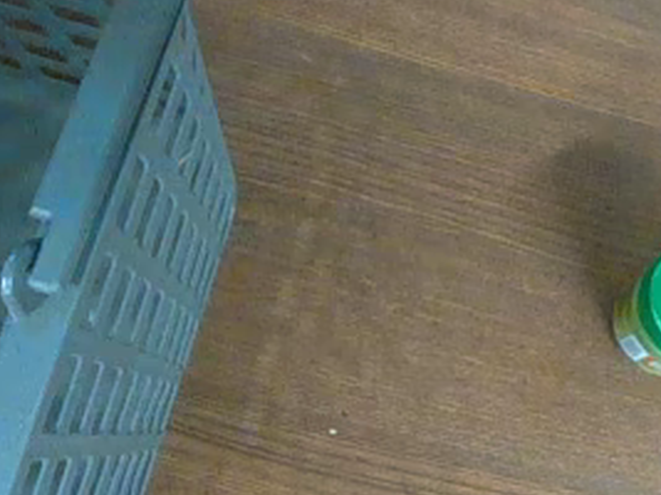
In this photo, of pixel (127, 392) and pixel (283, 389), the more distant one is pixel (283, 389).
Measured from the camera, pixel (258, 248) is 516 millimeters away.
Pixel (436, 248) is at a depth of 504 millimeters.
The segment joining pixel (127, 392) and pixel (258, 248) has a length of 167 millimeters.
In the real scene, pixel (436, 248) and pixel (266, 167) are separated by 120 millimeters, point to point.
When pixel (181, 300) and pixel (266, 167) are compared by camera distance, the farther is pixel (266, 167).
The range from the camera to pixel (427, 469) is 468 millimeters.
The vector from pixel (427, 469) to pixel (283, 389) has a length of 99 millimeters.
